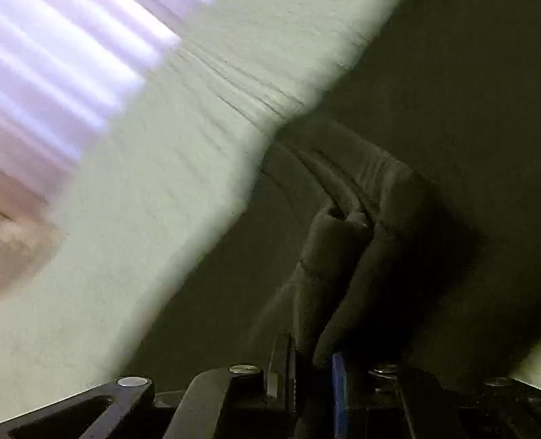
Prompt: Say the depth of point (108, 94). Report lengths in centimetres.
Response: 189.6 cm

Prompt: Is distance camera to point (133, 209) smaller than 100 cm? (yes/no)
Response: Yes

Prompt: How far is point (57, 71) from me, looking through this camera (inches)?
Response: 71.1 in

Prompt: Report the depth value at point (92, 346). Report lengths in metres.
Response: 0.542 m

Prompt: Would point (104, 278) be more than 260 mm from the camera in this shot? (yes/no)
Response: Yes

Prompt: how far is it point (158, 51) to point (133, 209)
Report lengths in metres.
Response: 1.361 m

